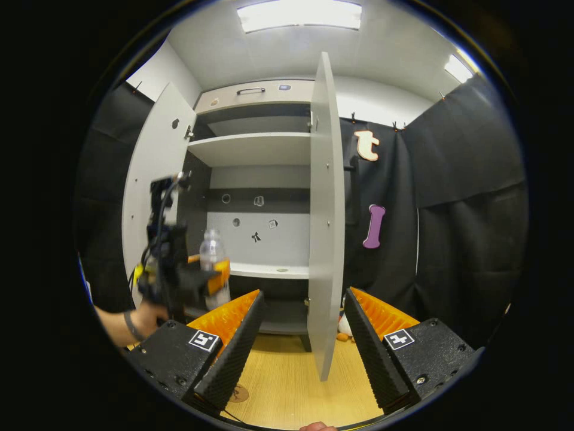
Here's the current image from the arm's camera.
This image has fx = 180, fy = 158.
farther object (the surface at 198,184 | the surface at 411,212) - the surface at 411,212
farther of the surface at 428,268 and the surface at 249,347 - the surface at 428,268
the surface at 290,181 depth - 800mm
